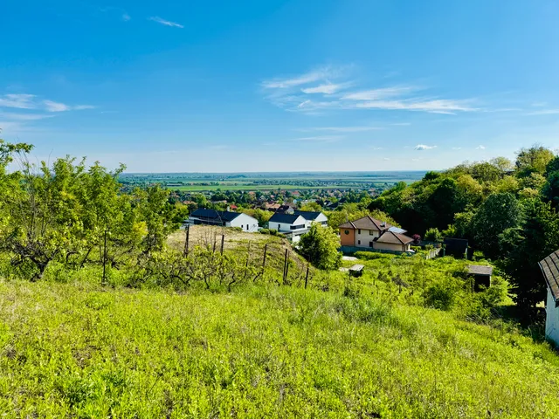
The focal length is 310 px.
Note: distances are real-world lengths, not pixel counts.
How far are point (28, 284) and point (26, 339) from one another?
2817 mm

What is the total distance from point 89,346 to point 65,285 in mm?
3129

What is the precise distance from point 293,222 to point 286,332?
5380cm

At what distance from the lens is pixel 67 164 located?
1103 centimetres

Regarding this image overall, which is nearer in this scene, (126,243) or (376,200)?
(126,243)

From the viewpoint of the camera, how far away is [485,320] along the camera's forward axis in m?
8.70

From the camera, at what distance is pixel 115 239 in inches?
351

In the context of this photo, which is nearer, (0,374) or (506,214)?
(0,374)

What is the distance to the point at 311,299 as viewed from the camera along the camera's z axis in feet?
23.3

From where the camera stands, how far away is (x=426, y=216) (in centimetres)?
4500

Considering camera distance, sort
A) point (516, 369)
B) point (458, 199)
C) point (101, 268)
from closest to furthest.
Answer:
point (516, 369) < point (101, 268) < point (458, 199)

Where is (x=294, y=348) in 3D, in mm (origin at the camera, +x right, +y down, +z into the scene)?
(216, 1973, 4422)

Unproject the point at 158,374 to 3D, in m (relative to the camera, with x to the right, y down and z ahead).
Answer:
(-1.35, 1.84, 3.48)

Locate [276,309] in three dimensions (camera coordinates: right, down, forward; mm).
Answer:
(-61, 2010, 6277)

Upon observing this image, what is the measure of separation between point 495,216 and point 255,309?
3564 cm

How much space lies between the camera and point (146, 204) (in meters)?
11.5

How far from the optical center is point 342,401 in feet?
11.1

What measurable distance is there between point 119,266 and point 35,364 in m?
5.13

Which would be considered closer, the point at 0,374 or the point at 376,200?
the point at 0,374

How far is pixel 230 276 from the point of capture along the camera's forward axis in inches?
328

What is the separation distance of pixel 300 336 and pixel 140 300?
9.98ft

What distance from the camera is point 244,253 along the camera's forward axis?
52.7ft

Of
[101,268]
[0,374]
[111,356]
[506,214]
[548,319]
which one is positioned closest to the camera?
[0,374]
